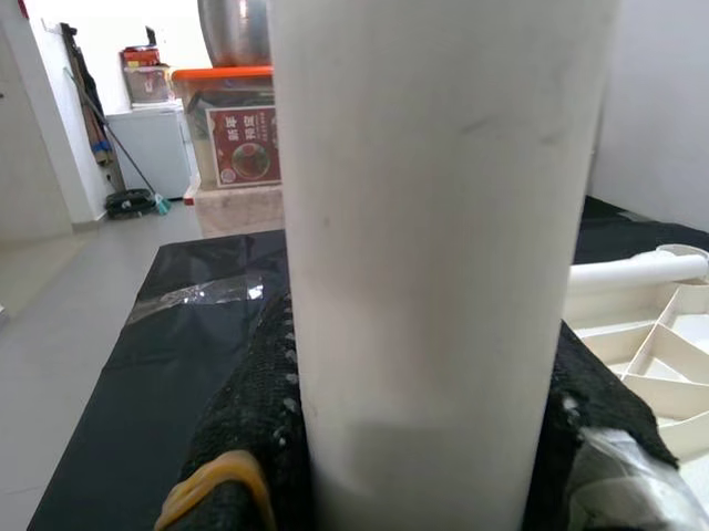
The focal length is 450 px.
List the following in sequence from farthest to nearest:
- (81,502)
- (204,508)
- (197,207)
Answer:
(197,207), (81,502), (204,508)

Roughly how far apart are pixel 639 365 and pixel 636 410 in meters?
0.433

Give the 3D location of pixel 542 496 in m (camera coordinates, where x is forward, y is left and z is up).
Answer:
(0.062, -0.025, -0.032)

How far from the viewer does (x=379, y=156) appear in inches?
1.99

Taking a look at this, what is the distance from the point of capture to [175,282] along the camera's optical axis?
0.666 m

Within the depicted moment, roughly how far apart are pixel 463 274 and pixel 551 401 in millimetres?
23

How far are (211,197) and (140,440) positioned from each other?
844 mm

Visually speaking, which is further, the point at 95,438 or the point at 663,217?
the point at 663,217

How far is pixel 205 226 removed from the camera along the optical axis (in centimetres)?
115.9

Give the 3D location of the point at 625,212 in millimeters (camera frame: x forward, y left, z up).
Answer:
(860, -514, 99)

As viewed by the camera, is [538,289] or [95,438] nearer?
[538,289]

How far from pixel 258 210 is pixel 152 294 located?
0.576m

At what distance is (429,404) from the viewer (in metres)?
0.055

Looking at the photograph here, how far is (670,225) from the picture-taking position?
30.40 inches

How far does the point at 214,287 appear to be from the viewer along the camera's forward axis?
641 millimetres

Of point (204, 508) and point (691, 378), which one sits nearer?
point (204, 508)

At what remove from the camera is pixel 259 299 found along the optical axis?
1.958ft

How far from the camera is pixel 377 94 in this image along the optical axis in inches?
1.89

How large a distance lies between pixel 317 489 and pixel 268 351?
20 mm

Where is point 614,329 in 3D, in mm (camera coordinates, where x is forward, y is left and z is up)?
(494, -283, -72)

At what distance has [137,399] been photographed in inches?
16.87

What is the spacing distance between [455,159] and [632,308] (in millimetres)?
555

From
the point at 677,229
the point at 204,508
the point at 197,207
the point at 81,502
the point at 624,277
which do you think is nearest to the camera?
the point at 204,508
